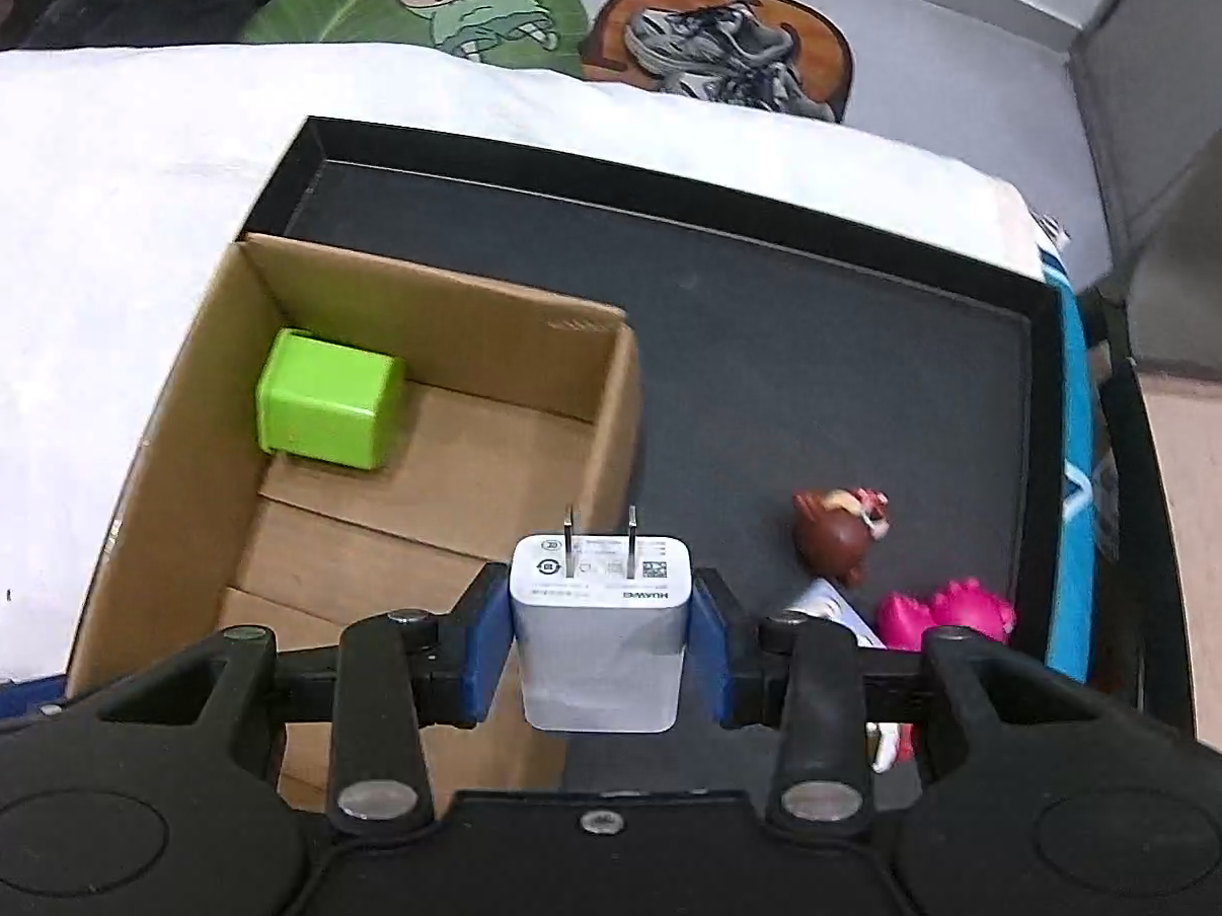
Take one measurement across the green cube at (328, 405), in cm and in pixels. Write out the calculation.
Physical span: about 4.9 cm
Edges: (313, 461), (345, 344)
Span in the image = sqrt((345 - 313)^2 + (461 - 344)^2) = 121 px
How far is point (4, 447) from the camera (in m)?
0.316
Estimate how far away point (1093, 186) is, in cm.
106.2
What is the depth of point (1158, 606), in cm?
32.1
